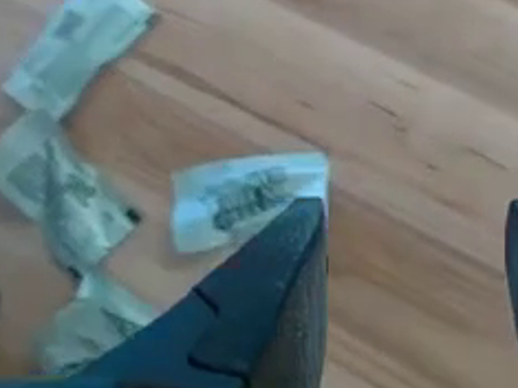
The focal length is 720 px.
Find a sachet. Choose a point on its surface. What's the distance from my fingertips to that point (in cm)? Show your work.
Where the fingertips would meet: at (427, 226), depth: about 10.9 cm
Sachet: at (247, 195), depth: about 28.1 cm
Forward = object depth - fingertip depth = 28.1 - 10.9 = 17.2 cm
Right of the fingertips: about -5.3 cm
Down from the fingertips: about 1.7 cm
Distance = sqrt(forward^2 + right^2 + down^2) = sqrt(17.2^2 + (-5.3)^2 + 1.7^2) = 18.1 cm
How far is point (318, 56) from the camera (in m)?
0.298
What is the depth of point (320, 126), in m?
0.292
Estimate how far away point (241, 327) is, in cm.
6.8
